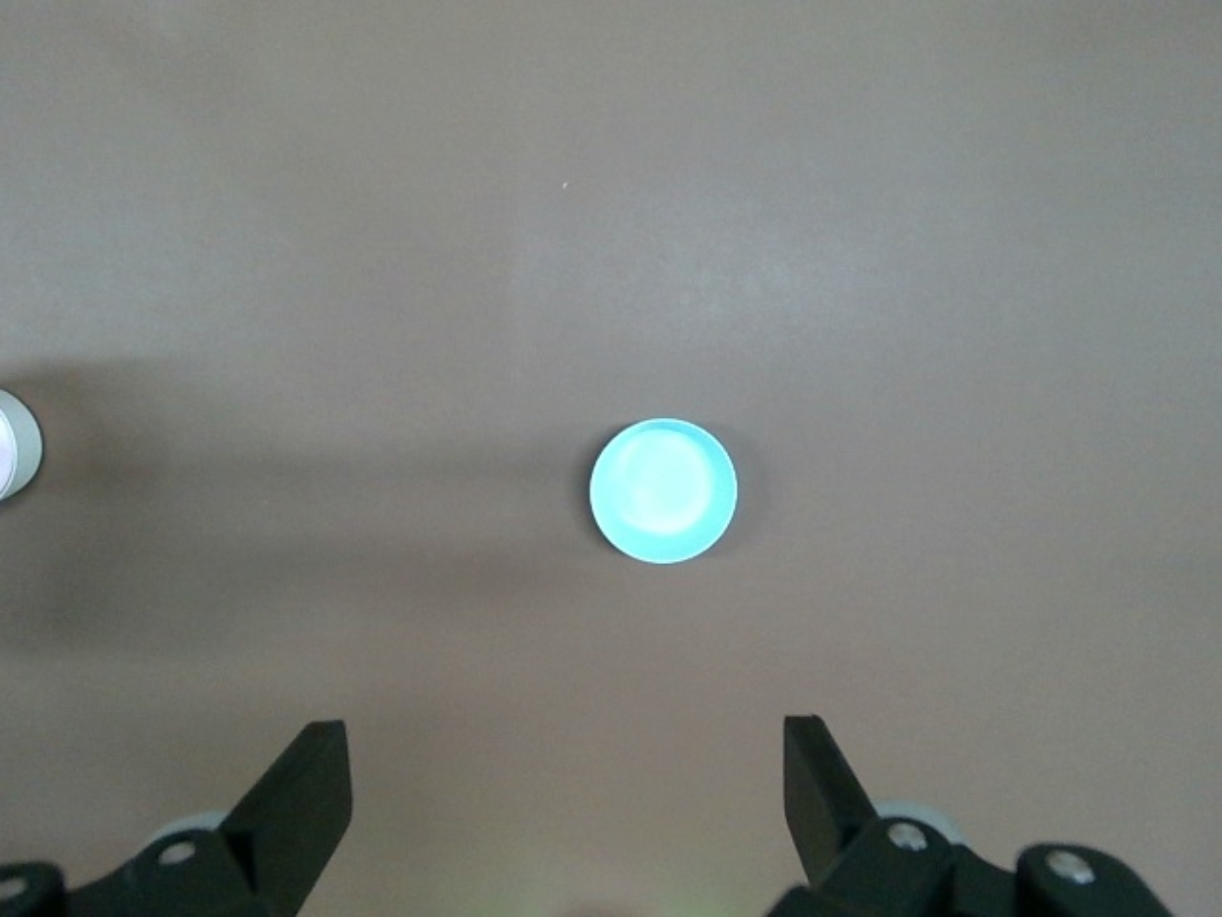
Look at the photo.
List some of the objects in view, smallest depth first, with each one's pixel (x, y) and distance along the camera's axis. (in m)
1. white cylindrical container: [20, 432]; 0.596 m
2. light blue round lid: [663, 490]; 0.631 m

